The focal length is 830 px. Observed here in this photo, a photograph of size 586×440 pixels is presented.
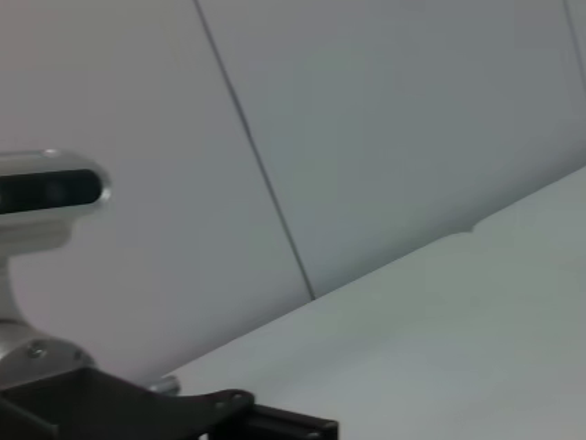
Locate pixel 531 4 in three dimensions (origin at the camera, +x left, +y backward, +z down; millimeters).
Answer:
(-259, -904, -234)

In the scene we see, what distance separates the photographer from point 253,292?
0.872m

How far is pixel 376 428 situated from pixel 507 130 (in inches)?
17.91

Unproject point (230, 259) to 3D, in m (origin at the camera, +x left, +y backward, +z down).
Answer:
(0.064, -0.858, 0.040)

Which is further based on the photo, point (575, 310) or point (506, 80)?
point (506, 80)

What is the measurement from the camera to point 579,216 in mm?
801

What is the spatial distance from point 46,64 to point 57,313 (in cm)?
23.3

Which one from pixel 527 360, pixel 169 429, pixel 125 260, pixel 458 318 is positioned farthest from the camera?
pixel 125 260

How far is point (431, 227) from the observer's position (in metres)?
0.917

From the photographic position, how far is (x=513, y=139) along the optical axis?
92.8 cm

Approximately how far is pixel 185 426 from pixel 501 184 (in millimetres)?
672

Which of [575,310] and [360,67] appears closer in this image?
[575,310]

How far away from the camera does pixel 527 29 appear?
90.8 cm

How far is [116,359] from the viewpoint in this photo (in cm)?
84.1

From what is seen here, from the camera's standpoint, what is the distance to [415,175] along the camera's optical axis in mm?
900

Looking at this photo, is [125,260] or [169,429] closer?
[169,429]

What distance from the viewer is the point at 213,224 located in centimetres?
84.6

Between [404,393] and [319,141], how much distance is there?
1.075ft

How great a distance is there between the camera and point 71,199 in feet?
1.277

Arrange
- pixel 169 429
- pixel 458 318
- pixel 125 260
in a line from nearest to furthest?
pixel 169 429, pixel 458 318, pixel 125 260

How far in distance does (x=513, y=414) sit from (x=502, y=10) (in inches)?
19.97

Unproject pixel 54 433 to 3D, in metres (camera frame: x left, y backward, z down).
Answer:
(0.090, -0.326, 0.081)

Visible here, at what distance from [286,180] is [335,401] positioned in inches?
11.14
